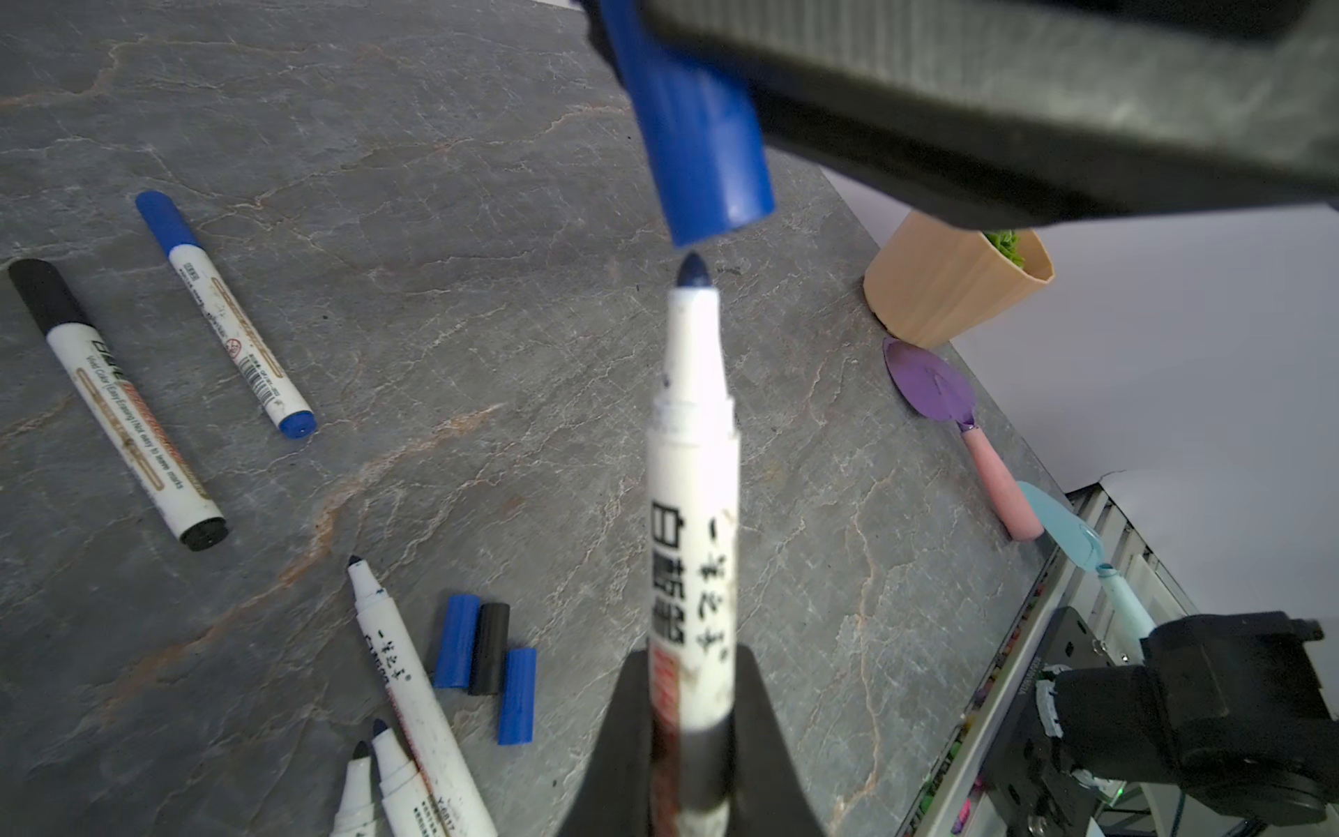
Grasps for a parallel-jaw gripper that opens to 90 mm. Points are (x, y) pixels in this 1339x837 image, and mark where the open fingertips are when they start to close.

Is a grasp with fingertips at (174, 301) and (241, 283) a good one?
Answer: Yes

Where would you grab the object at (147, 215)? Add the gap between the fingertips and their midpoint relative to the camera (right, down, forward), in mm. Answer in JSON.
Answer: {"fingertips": [[178, 331], [269, 306]], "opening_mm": 35, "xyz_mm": [-216, -42, 224]}

